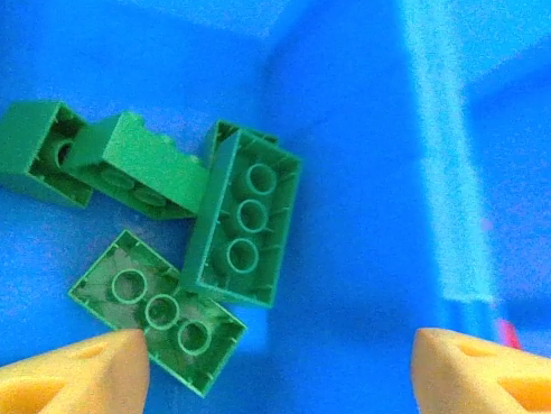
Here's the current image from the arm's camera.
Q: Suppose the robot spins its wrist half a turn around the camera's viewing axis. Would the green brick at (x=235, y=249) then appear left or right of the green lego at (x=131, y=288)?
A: left
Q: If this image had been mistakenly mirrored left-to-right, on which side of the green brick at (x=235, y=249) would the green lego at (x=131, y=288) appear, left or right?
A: right
